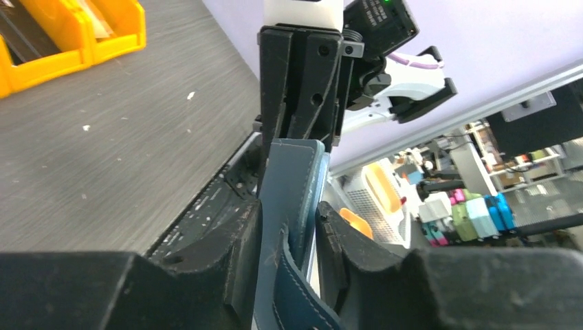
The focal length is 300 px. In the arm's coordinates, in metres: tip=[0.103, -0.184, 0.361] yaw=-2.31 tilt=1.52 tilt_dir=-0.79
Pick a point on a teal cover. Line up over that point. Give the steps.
Teal cover: pixel (292, 175)
Where the gripper would land: (286, 202)
Gap right in the picture ≈ -0.007 m, ignoring height (the point only appears right of the landing spot because of the viewpoint)
Gap up in the picture ≈ 0.008 m
Picture right, in the arm's axes = (cos(yaw), sin(yaw)) = (cos(-2.31), sin(-2.31)) = (-0.674, -0.739)
Picture up, in the arm's axes = (-sin(yaw), cos(yaw)) = (0.739, -0.674)
Move = gap right × picture right + gap up × picture up = -0.007 × (-0.674, -0.739) + 0.008 × (0.739, -0.674) = (0.011, 0.000) m
Target = tip + move = (0.103, -0.184) + (0.011, 0.000) = (0.114, -0.184) m
Length of the move = √(0.011² + 0.000²) = 0.011 m
Lined up before the move (within 0.02 m)? 0.011 < 0.02, so yes
